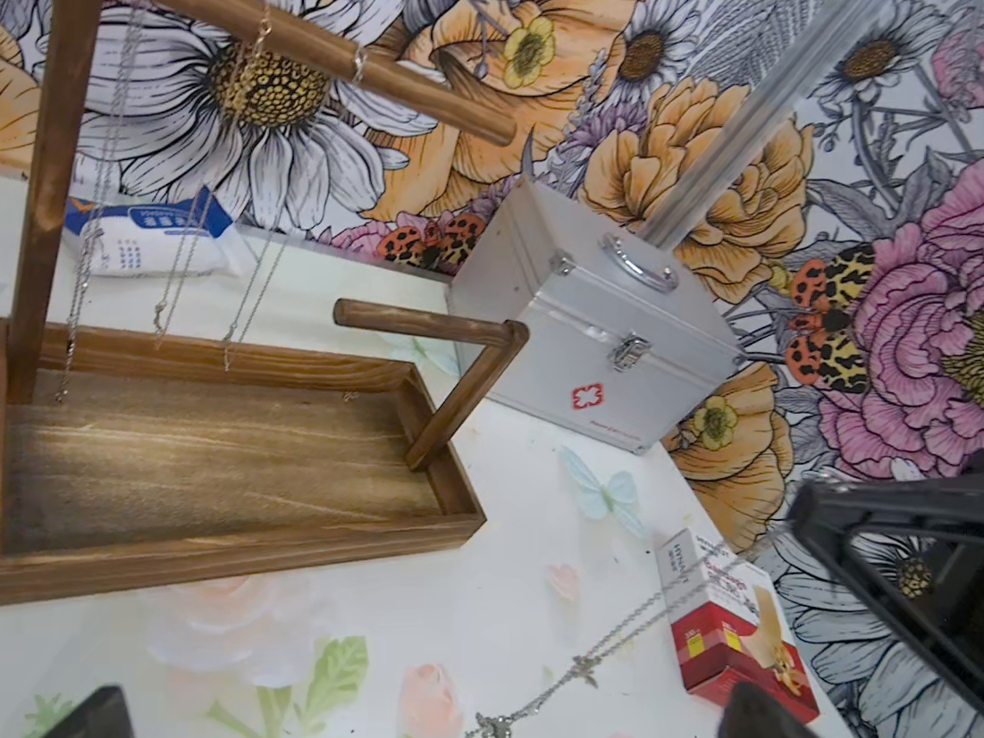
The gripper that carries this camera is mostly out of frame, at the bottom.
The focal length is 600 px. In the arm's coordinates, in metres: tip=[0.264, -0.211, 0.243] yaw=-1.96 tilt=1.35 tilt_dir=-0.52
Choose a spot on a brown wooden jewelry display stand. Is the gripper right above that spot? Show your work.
Brown wooden jewelry display stand: pixel (193, 472)
Where the gripper would land: below the picture
Offset right in the picture ≈ -0.037 m
Offset up in the picture ≈ 0.216 m
Picture right, in the arm's axes = (cos(yaw), sin(yaw)) = (cos(-1.96), sin(-1.96)) = (-0.379, -0.925)
Picture up, in the arm's axes = (-sin(yaw), cos(yaw)) = (0.925, -0.379)
Move = offset right × picture right + offset up × picture up = -0.037 × (-0.379, -0.925) + 0.216 × (0.925, -0.379) = (0.214, -0.048) m
Goal = tip + move = (0.264, -0.211) + (0.214, -0.048) = (0.478, -0.259) m
Length of the move = √(0.214² + (-0.048)²) = 0.219 m
Lined up (within 0.02 m)? 0.219 ≥ 0.02, so no
